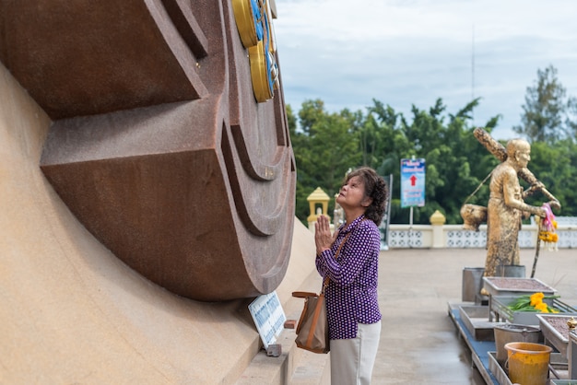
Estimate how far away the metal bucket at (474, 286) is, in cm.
804.7
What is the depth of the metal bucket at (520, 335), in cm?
498.8
